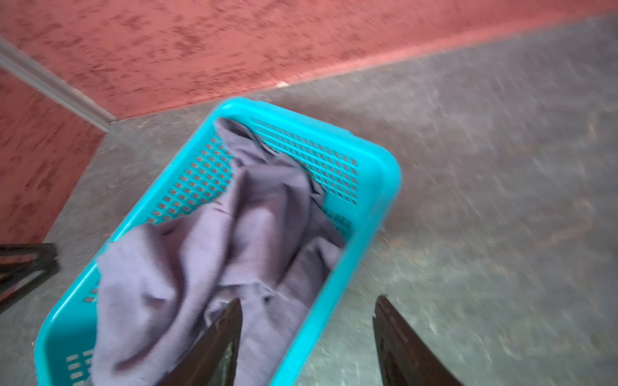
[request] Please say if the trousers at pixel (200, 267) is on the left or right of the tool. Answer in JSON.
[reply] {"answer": "left"}
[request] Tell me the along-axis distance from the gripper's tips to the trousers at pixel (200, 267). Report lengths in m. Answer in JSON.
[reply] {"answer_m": 0.087}
